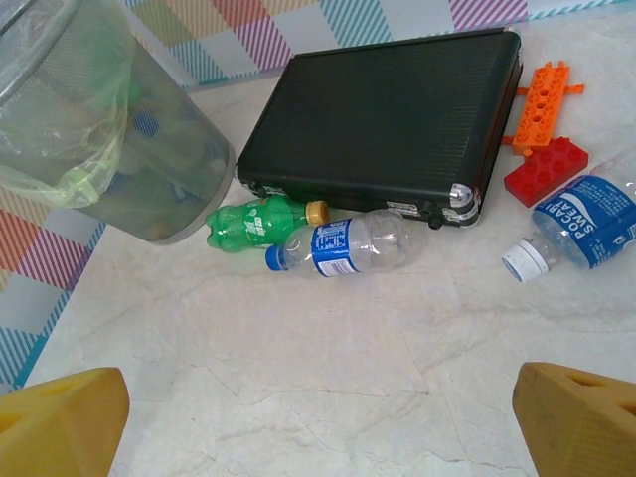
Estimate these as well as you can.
- Suppose a tracker confused the two and placed the Pocari Sweat bottle seen at (x=586, y=223) at the green bottle seen at (x=256, y=224)'s location. In the image, is its error toward the right or left?
- Left.
- In a mirror-image copy of this photo, is the green bottle seen at (x=256, y=224) to the right or left of the Pocari Sweat bottle seen at (x=586, y=223)?
- Right.
